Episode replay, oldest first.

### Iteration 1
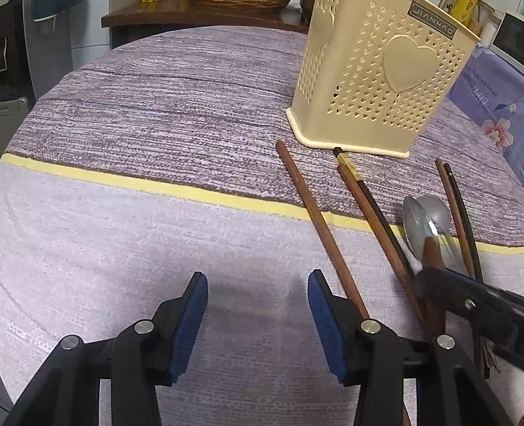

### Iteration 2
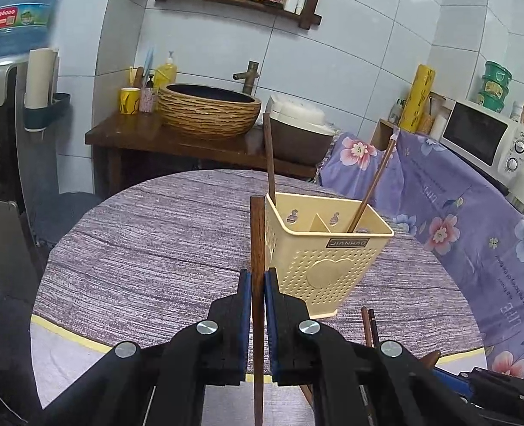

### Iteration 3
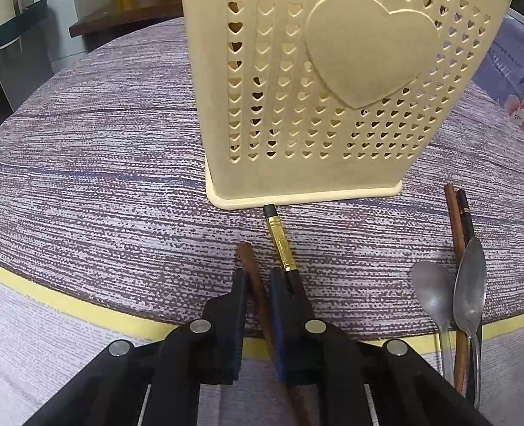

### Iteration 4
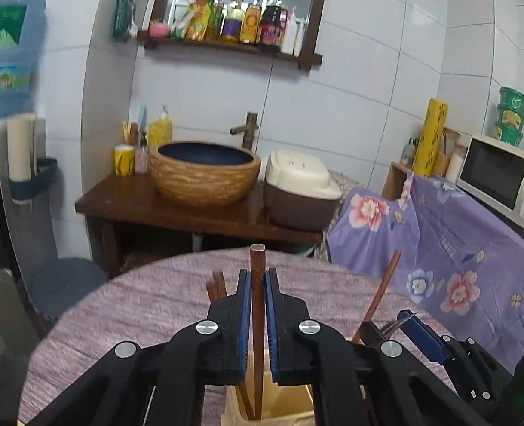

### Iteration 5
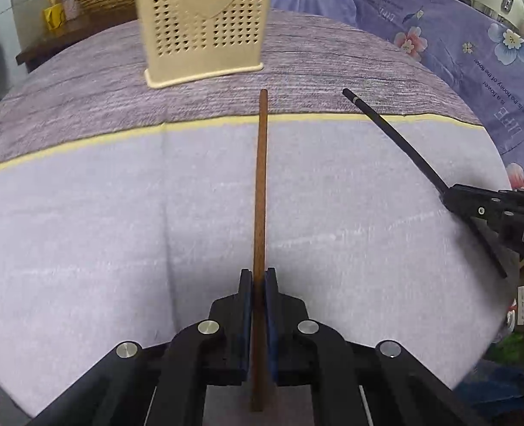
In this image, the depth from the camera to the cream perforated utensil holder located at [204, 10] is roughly 7.4 inches.
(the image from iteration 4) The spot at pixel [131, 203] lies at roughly 29.3 inches from the camera.
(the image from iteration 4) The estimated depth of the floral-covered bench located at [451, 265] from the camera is 29.0 inches.
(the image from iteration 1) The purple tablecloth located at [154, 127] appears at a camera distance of 7.9 inches.
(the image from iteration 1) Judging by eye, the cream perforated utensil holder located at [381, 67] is 6.4 inches from the camera.
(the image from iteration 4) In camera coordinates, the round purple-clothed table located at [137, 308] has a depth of 15.7 inches.
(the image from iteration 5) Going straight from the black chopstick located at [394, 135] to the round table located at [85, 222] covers 10.2 inches.
